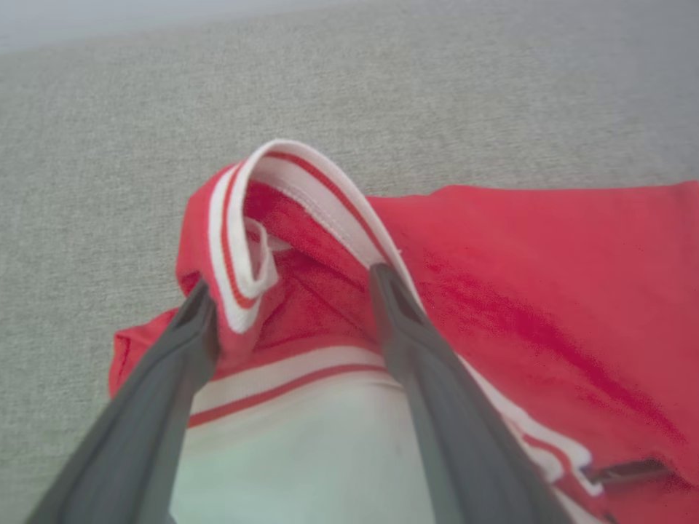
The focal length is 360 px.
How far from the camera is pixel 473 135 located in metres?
0.177

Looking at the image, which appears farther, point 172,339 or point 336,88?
point 336,88

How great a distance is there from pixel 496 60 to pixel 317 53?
101mm

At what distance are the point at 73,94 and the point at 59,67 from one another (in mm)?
35

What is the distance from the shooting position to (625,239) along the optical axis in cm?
14.2

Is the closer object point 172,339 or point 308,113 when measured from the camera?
point 172,339

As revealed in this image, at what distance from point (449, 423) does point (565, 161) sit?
6.07 inches

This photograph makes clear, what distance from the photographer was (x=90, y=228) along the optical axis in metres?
0.147

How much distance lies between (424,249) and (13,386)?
163 millimetres

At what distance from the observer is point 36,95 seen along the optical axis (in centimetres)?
18.4

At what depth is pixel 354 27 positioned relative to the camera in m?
0.216

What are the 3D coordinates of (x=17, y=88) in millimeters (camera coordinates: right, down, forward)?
(-201, -105, 187)

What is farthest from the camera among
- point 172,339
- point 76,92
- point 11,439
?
point 76,92

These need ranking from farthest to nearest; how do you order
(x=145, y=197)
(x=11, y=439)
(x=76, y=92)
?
(x=76, y=92)
(x=145, y=197)
(x=11, y=439)

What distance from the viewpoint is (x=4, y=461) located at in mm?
112

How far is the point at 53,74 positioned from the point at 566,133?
0.956 ft

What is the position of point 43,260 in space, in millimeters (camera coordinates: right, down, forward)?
(-133, -1, 140)

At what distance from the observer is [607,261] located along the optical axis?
0.138 metres

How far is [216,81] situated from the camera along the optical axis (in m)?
0.190

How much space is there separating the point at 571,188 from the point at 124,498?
7.45 inches

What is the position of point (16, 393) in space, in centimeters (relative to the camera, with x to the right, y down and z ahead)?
(-12.5, 5.0, 12.0)

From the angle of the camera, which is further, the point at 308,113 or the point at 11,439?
the point at 308,113

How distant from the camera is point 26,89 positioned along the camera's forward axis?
0.187 metres
